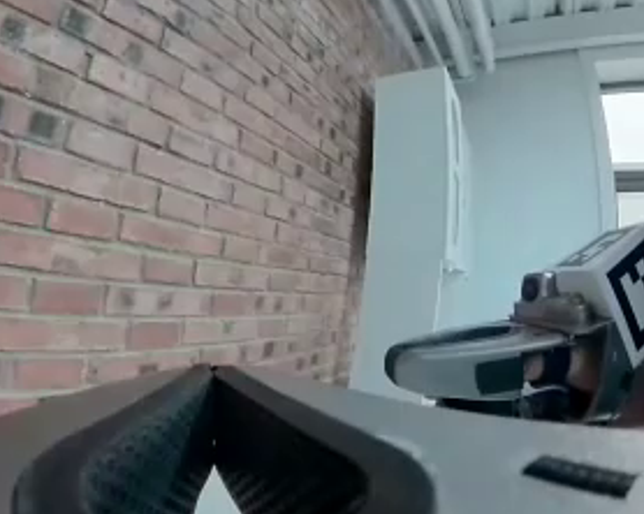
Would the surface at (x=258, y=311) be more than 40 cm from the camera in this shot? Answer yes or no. Yes.
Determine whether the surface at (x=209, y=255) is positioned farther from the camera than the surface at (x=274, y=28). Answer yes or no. No.
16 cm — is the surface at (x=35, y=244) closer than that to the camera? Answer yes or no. No.
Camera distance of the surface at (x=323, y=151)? 106.6 cm.
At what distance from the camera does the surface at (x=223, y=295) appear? 73.4 cm.
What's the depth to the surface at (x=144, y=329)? 56.0 cm.
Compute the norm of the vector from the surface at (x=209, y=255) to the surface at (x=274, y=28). 62.5 cm.
